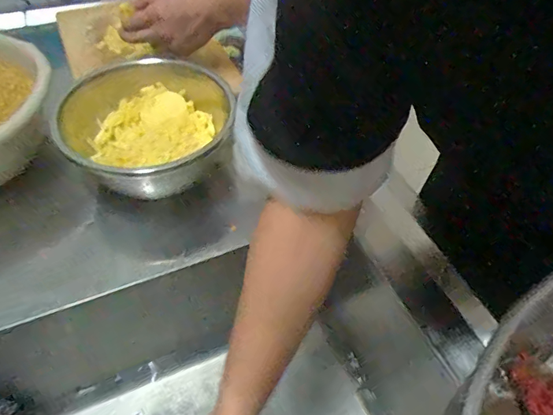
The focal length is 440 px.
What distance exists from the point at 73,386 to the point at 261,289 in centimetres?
39.7

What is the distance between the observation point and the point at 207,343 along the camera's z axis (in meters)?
0.664

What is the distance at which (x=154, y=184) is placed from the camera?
19.58 inches

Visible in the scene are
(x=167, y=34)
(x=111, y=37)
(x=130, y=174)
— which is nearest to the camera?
(x=130, y=174)

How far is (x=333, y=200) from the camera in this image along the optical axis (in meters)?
0.352

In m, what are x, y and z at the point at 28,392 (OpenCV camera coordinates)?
(-0.326, 0.243, 0.572)

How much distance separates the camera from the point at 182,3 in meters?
0.589

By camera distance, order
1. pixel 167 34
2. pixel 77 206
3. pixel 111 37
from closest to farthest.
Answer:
pixel 77 206
pixel 167 34
pixel 111 37

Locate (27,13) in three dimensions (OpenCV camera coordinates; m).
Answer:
(-0.436, -0.341, 0.765)

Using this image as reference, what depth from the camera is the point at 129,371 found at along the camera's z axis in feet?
2.064

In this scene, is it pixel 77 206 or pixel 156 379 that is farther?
pixel 156 379

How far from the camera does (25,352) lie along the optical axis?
56.1 cm

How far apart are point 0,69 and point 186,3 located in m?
0.258

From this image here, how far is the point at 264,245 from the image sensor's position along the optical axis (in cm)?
36.6

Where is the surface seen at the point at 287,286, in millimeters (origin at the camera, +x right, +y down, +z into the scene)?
(9, 66, 366)

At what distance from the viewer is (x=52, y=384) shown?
587 mm

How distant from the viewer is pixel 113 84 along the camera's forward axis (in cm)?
58.4

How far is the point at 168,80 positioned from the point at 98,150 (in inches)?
5.28

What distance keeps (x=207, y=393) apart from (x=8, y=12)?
71.3cm

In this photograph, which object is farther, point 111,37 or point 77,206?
point 111,37

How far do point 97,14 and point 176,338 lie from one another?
1.913ft

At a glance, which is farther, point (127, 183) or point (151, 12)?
point (151, 12)

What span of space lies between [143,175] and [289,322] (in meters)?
0.220
